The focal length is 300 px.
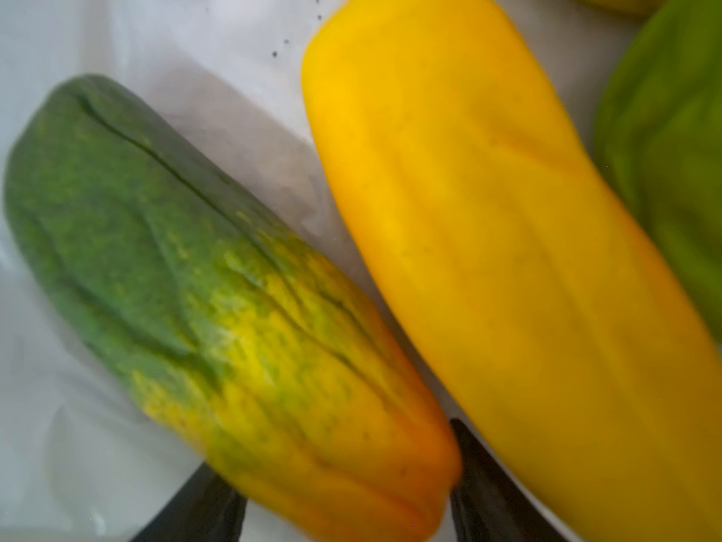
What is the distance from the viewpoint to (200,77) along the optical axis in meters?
0.085

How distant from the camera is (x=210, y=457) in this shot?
0.061m

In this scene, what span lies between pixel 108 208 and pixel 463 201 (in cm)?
7.1

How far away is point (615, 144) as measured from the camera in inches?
2.71

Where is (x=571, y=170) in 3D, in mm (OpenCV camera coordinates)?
(39, -18, 59)

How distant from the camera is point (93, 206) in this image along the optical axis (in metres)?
0.060

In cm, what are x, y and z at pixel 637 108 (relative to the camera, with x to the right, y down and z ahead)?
(5.6, -3.1, 6.4)

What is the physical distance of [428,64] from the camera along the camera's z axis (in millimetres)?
56

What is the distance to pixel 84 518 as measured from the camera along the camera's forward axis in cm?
10.3

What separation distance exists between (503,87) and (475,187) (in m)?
0.018

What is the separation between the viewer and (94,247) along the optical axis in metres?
0.059

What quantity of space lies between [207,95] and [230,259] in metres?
0.055

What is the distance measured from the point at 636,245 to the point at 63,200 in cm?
11.6

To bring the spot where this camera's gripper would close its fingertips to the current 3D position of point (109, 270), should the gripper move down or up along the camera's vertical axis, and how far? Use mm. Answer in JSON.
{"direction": "up", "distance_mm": 48}

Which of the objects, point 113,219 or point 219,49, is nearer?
point 113,219

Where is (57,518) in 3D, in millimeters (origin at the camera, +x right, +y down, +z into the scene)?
(-106, 81, 103)

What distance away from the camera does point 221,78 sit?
0.085 m

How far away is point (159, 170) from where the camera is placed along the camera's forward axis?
64 millimetres

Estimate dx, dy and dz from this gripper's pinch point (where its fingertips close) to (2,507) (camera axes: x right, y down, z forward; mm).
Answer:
(-119, 28, 6)

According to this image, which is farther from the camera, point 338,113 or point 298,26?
point 298,26

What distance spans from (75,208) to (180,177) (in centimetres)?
2.1

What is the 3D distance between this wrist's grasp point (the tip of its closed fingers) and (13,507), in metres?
0.119

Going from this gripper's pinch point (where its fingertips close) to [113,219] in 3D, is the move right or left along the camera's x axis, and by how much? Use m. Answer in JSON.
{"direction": "left", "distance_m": 0.045}

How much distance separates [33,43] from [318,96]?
0.091 meters
